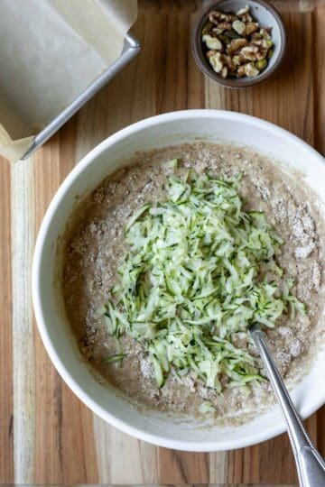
- How wide must the gripper open to fit around the grated zucchini @ (199, 280)? I need it in cm.
= 12.5
